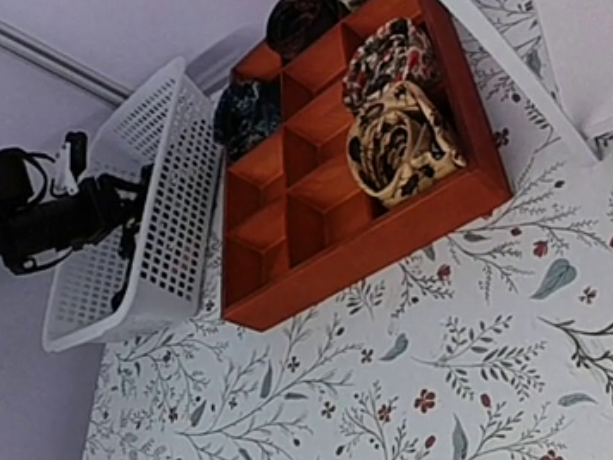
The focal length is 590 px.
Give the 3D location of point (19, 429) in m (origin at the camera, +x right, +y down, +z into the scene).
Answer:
(-0.417, 0.280, 0.746)

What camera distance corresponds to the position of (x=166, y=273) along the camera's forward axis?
0.599m

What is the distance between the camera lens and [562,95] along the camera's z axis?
0.350m

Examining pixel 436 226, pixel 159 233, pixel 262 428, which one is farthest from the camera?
pixel 159 233

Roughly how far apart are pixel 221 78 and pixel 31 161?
30.6 centimetres

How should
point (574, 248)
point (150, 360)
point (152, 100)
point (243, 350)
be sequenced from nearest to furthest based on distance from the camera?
1. point (574, 248)
2. point (243, 350)
3. point (150, 360)
4. point (152, 100)

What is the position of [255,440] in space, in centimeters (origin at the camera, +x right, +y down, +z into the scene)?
(-4.6, 18.5, 49.7)

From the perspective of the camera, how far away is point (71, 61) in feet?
2.879

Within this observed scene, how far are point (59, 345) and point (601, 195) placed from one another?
59.8 cm

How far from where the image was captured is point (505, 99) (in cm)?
43.5

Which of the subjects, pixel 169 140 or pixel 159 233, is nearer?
pixel 159 233

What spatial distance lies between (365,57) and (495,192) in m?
0.169

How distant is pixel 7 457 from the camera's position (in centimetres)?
72.2

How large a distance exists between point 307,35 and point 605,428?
455mm

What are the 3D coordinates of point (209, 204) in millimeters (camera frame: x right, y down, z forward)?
(-114, -31, 684)

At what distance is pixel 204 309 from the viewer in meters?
0.638

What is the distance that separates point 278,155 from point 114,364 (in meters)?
0.390

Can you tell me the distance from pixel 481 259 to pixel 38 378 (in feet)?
2.207

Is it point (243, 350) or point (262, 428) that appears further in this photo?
point (243, 350)

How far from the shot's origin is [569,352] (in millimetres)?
322

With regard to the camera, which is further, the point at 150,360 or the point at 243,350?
the point at 150,360

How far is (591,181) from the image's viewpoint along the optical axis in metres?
0.353

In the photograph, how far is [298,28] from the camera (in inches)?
24.18
